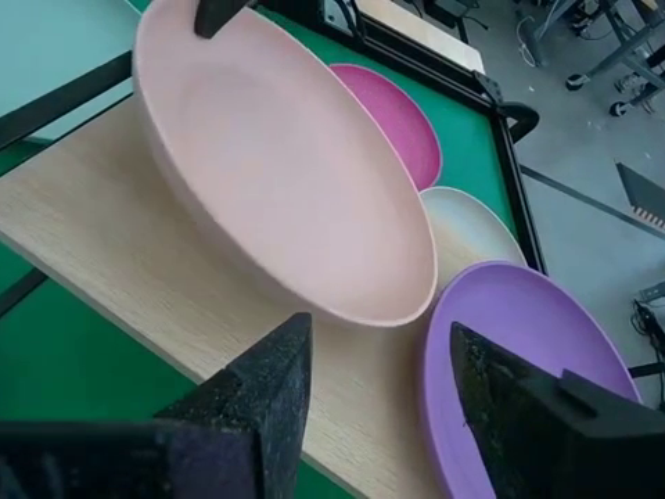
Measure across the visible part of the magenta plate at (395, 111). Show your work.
Real span ≈ 16.8 cm
Opposite edges: (358, 65), (438, 175)
Span in the image = √((438 − 358)² + (175 − 65)²) = 136 px
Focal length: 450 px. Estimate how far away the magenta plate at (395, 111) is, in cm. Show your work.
Distance from the camera = focal length × real span ÷ span in the image = 450 × 16.8 ÷ 136 = 55.6 cm
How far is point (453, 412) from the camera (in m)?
0.255
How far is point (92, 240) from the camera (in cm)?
20.0
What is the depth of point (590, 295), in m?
2.211
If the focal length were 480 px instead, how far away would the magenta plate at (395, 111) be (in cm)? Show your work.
Distance from the camera = focal length × real span ÷ span in the image = 480 × 16.8 ÷ 136 = 59.3 cm
